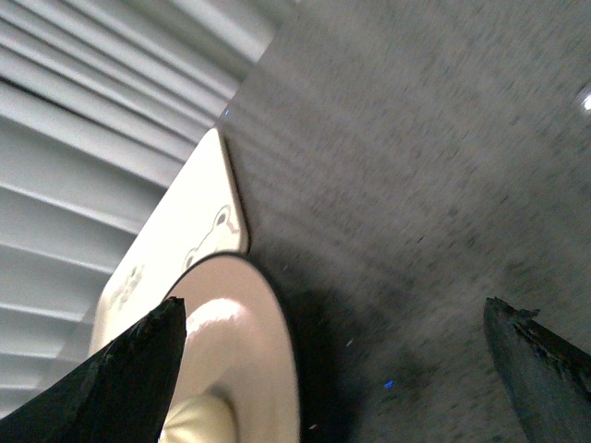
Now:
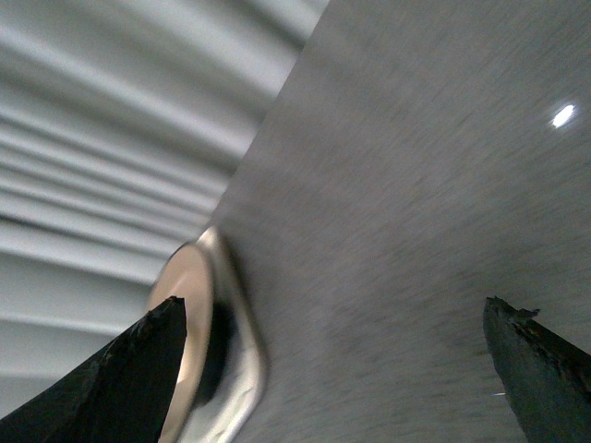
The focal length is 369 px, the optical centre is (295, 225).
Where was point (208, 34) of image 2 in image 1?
out of view
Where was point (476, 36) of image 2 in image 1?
out of view
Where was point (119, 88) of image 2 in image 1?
out of view
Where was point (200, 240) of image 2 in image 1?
[200, 140]
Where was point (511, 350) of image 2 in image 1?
on the gripper
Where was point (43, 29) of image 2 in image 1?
out of view
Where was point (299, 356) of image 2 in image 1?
hidden
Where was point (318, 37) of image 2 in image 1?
out of view
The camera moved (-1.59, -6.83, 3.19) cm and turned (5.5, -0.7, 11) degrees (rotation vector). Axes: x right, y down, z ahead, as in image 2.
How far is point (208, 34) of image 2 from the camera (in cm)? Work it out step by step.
Same point in image 1: out of view, so can't triangulate
Depth by eye ≈ 42.9 cm
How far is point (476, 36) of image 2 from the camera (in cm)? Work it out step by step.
Same point in image 1: out of view, so can't triangulate
Depth by eye ≈ 22.7 cm
